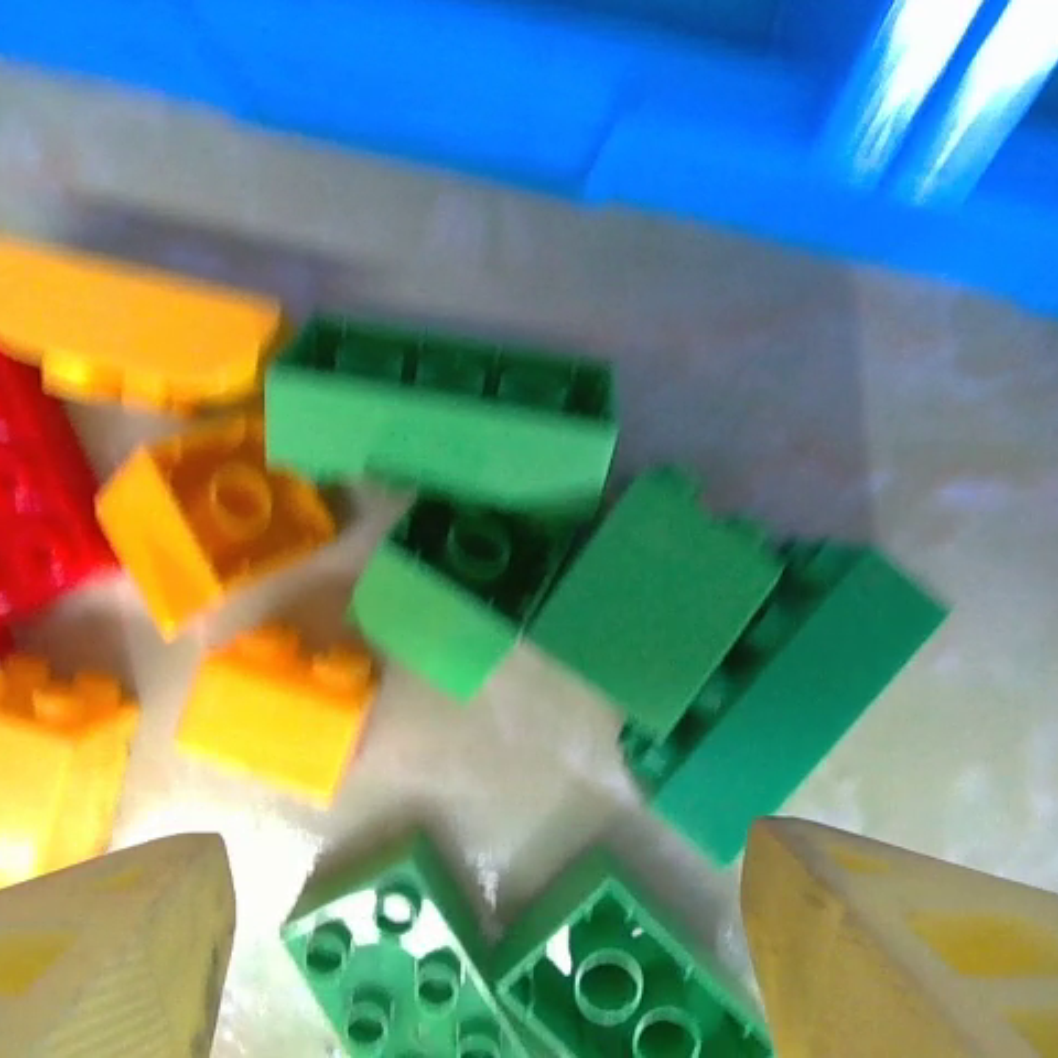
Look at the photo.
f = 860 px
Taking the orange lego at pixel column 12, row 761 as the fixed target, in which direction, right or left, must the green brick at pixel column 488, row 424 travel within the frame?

left

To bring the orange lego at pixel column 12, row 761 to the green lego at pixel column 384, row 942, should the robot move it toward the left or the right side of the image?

right

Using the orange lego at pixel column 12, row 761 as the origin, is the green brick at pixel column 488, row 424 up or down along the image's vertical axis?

up

